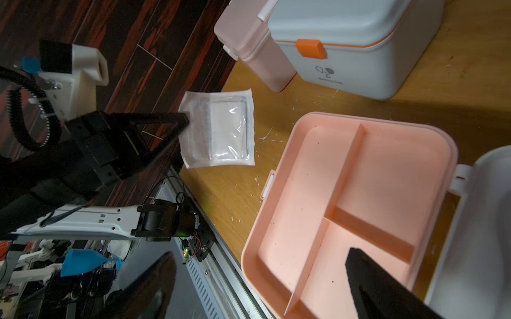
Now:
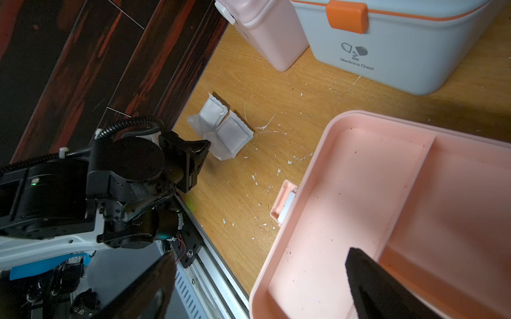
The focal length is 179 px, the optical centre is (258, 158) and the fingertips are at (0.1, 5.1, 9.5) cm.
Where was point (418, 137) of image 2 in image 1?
[352, 125]
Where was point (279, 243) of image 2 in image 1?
[263, 214]
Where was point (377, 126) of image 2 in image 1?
[328, 122]
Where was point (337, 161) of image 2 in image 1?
[306, 151]
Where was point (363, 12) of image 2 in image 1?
[319, 45]
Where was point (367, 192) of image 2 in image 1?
[323, 170]
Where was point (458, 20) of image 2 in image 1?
[377, 45]
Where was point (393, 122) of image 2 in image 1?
[336, 117]
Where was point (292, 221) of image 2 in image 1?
[272, 196]
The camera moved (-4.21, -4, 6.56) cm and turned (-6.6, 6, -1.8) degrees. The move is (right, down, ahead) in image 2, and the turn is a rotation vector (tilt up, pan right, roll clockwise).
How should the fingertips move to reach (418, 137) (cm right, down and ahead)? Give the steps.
Match in image 1: (352, 125)
Lens distortion: small
Corrected for the turn = (352, 125) rotated by (6.6, -6, 1.8) degrees = (333, 108)
Parallax in x = 333 - 418 = -85 px
Pixels from centre = 333 - 258 = 75 px
Depth = (focal length * move right - pixels from centre * move ahead) / parallax = (179 * (-4.21) - 75 * 6.56) / (-85) = (-753.59 - 492) / (-85) = -1245.59 / (-85) = 14.7 cm
Right of the camera = (x - centre x) * depth / focal length = (418 - 258) * 14.7 / 179 = 13.1 cm
Down from the camera = (y - centre y) * depth / focal length = (137 - 158) * 14.7 / 179 = -1.7 cm
Offset = (right, down, depth) - fingertips = (13.1, -1.7, 14.7) - (0.1, 5.1, 9.5) = (13.0, -6.8, 5.2) cm
Between the fingers? no
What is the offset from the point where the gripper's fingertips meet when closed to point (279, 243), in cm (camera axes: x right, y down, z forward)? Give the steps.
Match in image 1: (263, 214)
Lens distortion: small
Corrected for the turn = (263, 214) rotated by (6.6, -6, 1.8) degrees = (243, 192)
Parallax in y = 192 - 243 = -51 px
Pixels from centre = 192 - 158 = 34 px
Depth = (focal length * move down - pixels from centre * move ahead) / parallax = (179 * (-4) - 34 * 6.56) / (-51) = (-716 - 223.04) / (-51) = -939.04 / (-51) = 18.4 cm
Right of the camera ~ 2.2 cm
Down from the camera ~ 8.2 cm
Offset = (right, down, depth) - fingertips = (2.2, 8.2, 18.4) - (0.1, 5.1, 9.5) = (2.1, 3.1, 8.9) cm
Between the fingers? no
